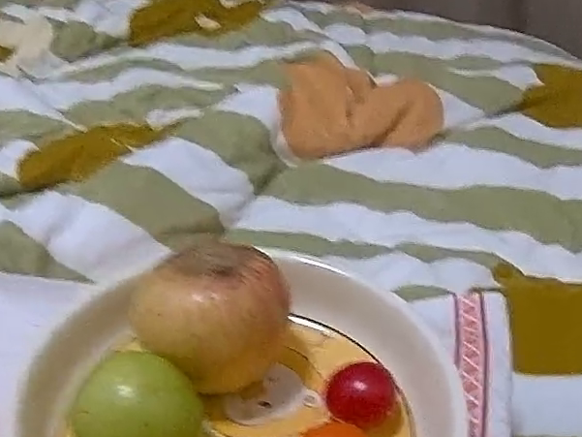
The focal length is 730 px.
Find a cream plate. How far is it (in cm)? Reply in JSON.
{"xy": [437, 363], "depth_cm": 31.7}
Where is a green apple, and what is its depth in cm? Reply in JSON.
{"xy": [137, 417], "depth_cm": 28.4}
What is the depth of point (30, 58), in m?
1.10
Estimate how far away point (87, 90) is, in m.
1.01
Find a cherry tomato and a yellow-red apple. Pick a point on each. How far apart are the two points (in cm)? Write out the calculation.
Cherry tomato: at (361, 394), depth ≈ 31.3 cm
Yellow-red apple: at (214, 310), depth ≈ 30.8 cm
Offset in the image plane ≈ 7.5 cm
Depth offset = 31.3 − 30.8 = 0.5 cm
Straight-line distance = √(offset in the image plane² + depth offset²) = √(7.5² + 0.5²) = 7.5 cm
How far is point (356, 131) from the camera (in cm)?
86.5
